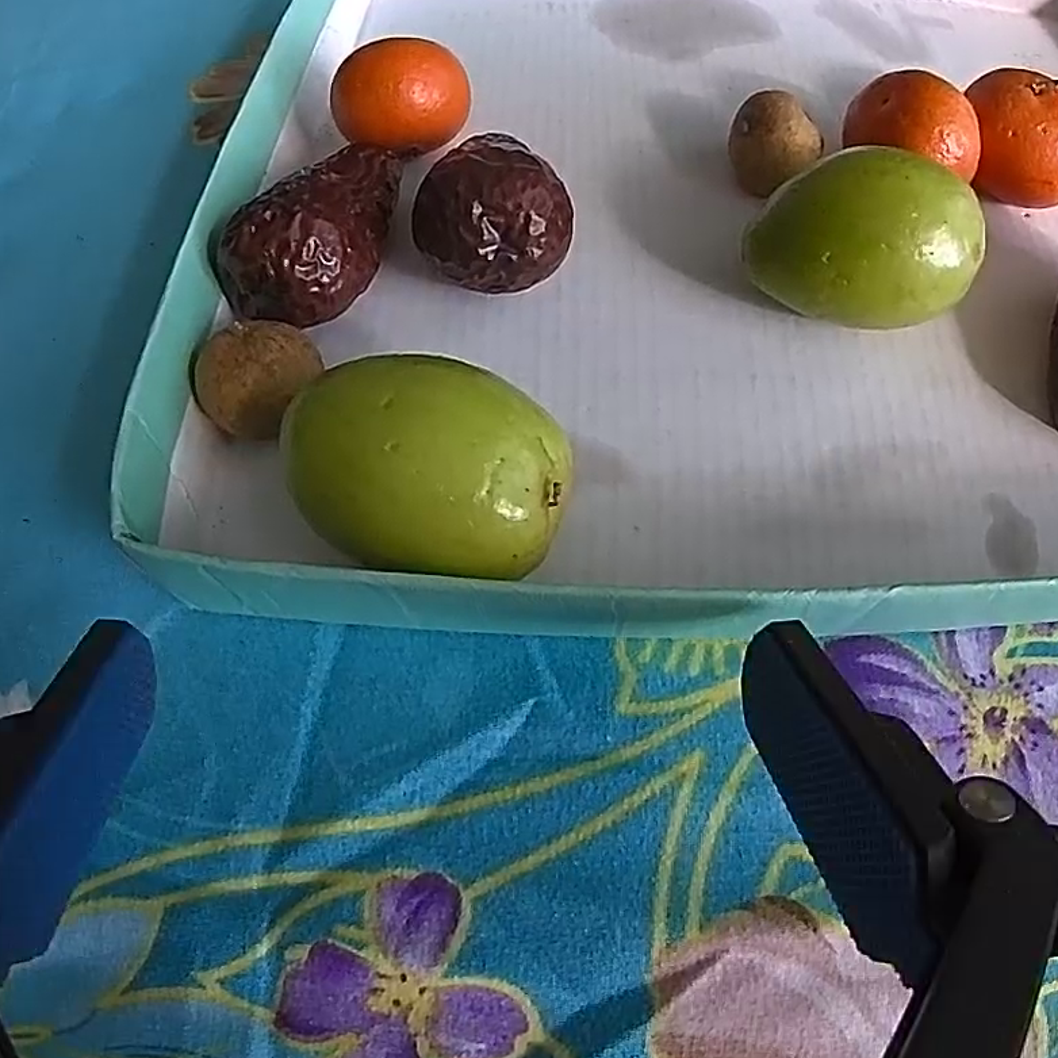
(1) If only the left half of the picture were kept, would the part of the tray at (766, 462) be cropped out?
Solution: yes
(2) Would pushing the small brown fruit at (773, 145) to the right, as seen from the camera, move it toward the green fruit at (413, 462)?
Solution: no
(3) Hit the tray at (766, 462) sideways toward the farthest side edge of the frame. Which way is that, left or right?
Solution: left
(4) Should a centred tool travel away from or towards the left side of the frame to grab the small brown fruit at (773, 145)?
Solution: away from
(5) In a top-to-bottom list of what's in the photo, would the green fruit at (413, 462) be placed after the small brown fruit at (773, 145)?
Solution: yes
